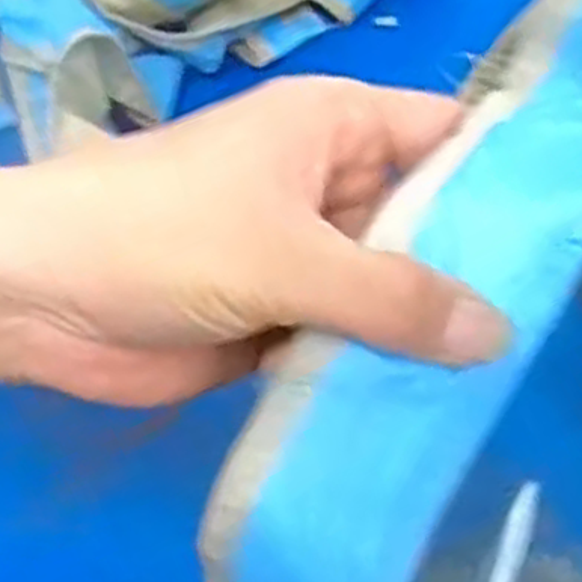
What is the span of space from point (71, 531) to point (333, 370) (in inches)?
11.92

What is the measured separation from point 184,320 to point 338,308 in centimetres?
3.6

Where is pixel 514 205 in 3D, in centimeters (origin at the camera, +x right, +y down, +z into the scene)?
(5.6, -2.1, 23.9)

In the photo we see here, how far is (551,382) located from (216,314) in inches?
11.50

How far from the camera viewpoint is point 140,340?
9.30 inches

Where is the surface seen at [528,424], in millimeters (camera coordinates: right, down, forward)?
(120, 68, 479)

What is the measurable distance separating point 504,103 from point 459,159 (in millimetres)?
24

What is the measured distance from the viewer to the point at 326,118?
0.254 m

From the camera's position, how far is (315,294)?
0.723ft

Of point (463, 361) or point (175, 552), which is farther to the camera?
point (175, 552)

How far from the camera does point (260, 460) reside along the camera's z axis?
23.5cm

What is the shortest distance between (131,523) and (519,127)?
0.321 metres

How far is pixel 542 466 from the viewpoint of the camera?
1.544 feet

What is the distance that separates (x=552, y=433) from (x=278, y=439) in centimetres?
27.4

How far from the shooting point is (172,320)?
22.9 centimetres

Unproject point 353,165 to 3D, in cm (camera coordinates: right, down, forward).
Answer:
(1.7, -3.3, 25.8)

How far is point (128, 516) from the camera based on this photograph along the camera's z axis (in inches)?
19.39

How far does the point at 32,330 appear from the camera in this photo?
0.786ft

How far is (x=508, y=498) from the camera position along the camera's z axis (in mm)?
467
